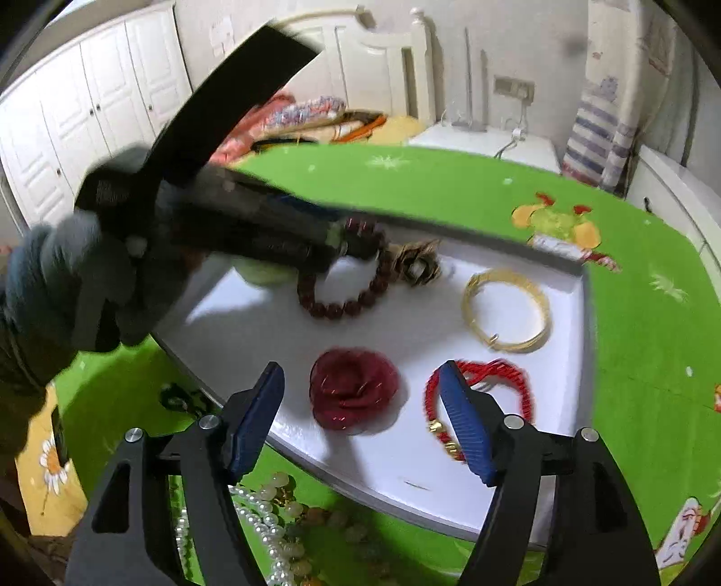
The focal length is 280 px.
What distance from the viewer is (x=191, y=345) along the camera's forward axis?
0.185m

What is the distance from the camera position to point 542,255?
0.159 m

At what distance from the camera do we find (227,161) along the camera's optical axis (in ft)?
3.609

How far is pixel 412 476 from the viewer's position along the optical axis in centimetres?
11.2

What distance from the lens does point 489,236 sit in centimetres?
17.4

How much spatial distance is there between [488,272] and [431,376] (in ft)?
0.282

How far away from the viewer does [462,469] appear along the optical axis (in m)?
0.109

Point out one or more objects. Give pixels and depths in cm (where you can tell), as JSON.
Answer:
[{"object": "green worktop", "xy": [631, 315]}, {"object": "white tray", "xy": [253, 342], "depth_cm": 18.0}, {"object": "pearl necklace", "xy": [266, 531]}]

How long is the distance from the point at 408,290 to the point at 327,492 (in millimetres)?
135

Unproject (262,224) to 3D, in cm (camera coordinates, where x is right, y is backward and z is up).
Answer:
(-3.9, -10.1, 2.9)

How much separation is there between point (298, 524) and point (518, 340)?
6.27 inches

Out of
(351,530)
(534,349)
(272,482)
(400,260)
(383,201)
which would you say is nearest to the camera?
(351,530)

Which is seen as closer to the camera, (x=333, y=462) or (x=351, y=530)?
(x=351, y=530)

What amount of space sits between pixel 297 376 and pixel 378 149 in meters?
0.372

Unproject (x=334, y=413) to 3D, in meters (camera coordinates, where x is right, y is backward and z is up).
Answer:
(-0.014, -0.127, -0.056)

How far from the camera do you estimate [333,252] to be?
0.412ft

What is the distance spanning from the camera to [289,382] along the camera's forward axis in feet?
0.513

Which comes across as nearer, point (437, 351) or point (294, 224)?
point (294, 224)
